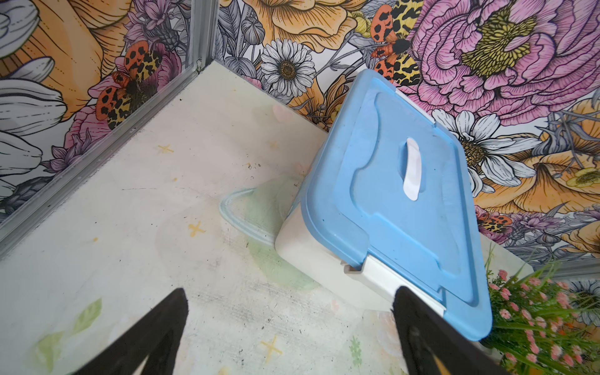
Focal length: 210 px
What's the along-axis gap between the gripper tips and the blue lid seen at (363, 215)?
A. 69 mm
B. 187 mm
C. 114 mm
C.

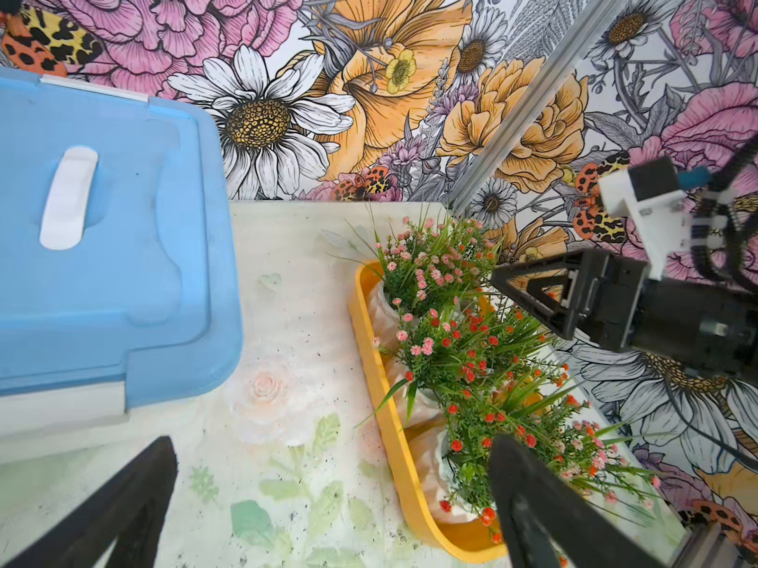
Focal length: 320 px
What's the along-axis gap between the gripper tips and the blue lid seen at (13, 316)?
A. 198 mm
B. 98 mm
B.

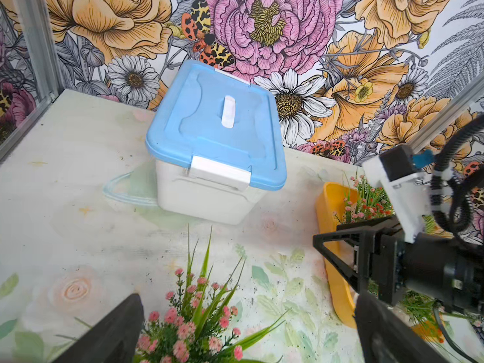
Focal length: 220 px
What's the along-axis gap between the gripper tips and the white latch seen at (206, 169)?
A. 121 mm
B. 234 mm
B.

